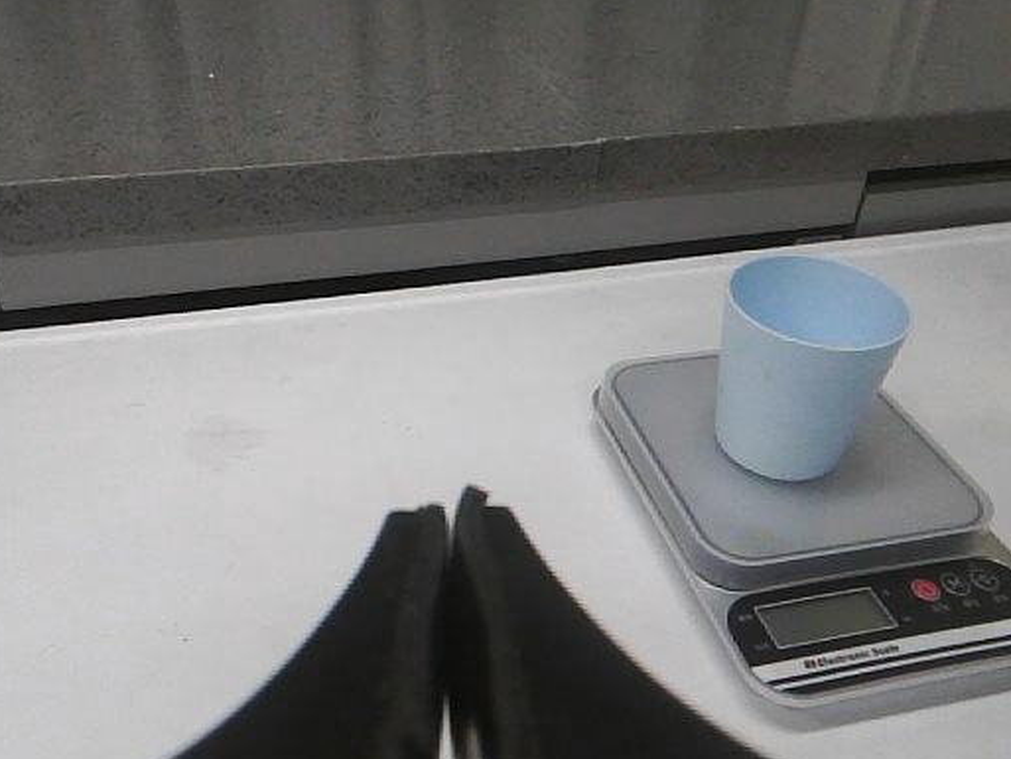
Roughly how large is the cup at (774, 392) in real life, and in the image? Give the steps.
Physical span ≈ 10.2 cm
Edges: (739, 465), (840, 262)
Span in pixels = sqrt((840 - 739)^2 + (465 - 262)^2) = 227 px
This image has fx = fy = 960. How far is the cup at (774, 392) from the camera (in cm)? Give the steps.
Depth = focal length * physical span / span in pixels = 960 * 10.2 / 227 = 43.1 cm
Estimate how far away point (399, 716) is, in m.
0.074
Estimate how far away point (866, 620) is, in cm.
39.8
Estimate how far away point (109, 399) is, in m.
0.538
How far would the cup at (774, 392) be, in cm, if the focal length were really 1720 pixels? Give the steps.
Depth = focal length * physical span / span in pixels = 1720 * 10.2 / 227 = 77.3 cm
